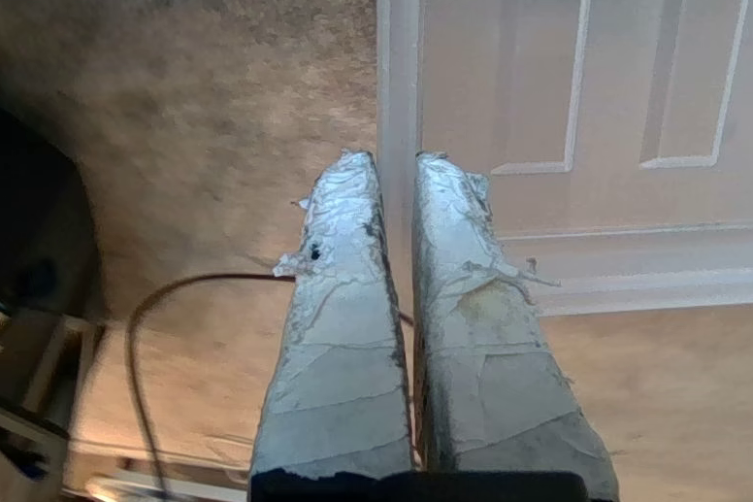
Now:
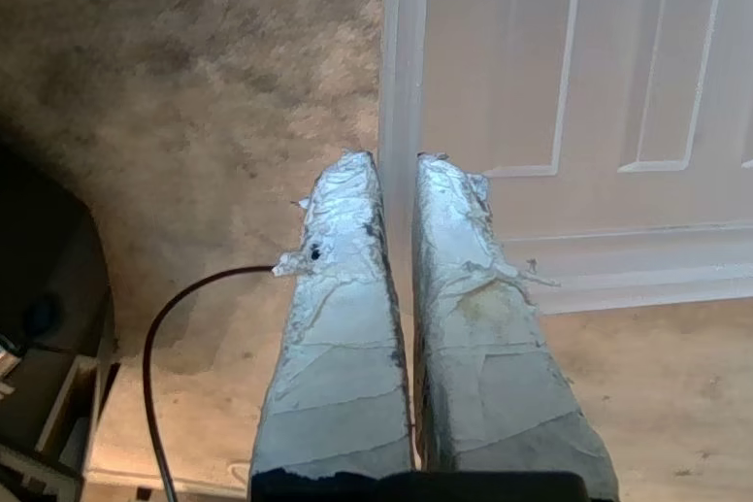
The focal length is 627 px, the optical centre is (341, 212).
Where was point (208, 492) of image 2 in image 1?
[190, 463]
